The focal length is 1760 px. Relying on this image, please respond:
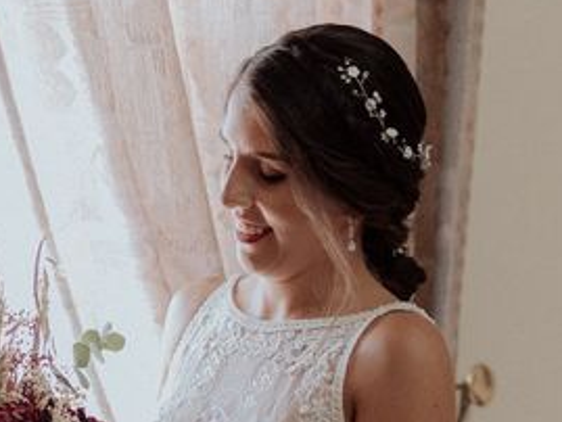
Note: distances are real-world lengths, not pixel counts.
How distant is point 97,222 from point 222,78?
0.29 m

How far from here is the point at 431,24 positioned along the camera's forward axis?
9.33ft

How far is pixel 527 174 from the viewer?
3319mm

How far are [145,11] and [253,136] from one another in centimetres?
32

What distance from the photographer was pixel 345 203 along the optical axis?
2.18 m

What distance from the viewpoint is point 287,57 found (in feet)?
7.15

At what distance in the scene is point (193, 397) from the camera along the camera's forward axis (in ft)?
7.50

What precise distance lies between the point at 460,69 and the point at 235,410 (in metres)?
0.84

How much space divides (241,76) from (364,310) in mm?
334

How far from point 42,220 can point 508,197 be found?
1181 mm

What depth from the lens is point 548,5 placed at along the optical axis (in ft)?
10.9

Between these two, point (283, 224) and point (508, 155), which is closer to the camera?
point (283, 224)

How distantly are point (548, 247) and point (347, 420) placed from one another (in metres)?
1.30

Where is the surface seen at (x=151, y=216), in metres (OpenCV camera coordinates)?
(-0.18, 0.01, 2.44)

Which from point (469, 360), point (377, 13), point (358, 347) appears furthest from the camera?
point (469, 360)

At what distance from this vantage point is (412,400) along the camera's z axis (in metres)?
2.13

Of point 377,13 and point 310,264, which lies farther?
point 377,13

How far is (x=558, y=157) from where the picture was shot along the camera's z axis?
3.39 m

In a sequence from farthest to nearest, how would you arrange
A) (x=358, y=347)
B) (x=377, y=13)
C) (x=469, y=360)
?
(x=469, y=360) → (x=377, y=13) → (x=358, y=347)

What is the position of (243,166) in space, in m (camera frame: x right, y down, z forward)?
(-0.05, -0.06, 2.19)

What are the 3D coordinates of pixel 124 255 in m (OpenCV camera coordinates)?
(-0.22, 0.06, 2.42)

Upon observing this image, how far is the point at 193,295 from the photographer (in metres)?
2.43
